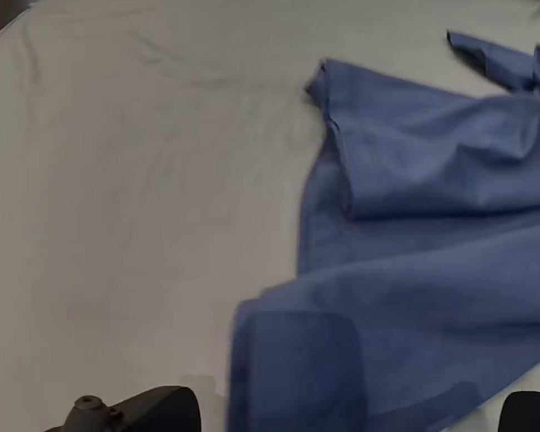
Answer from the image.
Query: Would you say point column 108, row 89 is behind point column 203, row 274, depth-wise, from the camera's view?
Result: Yes
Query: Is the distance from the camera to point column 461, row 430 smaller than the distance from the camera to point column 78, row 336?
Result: Yes
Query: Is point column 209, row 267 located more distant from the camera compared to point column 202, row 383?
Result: Yes
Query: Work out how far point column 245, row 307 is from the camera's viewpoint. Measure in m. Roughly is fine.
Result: It's 0.14 m away.
